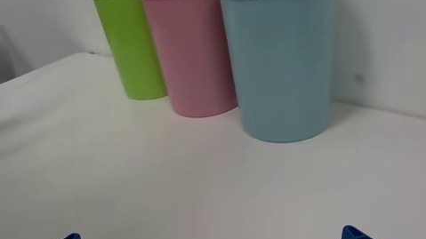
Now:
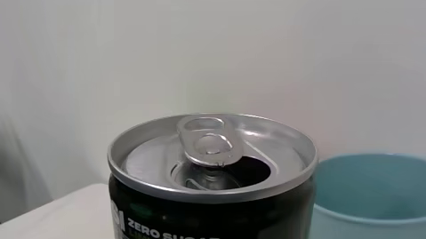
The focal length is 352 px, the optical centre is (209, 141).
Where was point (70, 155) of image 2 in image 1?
[51, 29]
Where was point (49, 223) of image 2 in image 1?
[38, 80]
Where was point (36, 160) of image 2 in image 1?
[20, 42]
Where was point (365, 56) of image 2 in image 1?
out of view
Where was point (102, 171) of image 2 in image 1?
[82, 39]
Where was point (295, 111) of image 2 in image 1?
out of view
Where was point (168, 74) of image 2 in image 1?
out of view
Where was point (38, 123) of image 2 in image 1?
[17, 1]
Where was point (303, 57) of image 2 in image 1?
out of view
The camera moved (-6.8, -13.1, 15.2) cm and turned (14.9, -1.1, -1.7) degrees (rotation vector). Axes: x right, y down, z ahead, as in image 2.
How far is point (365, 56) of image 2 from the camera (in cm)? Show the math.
Match in image 1: out of view, so can't triangulate
Estimated depth: about 42.4 cm
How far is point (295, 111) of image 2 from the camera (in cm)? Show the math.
Match in image 1: out of view, so can't triangulate
Estimated depth: about 51.9 cm
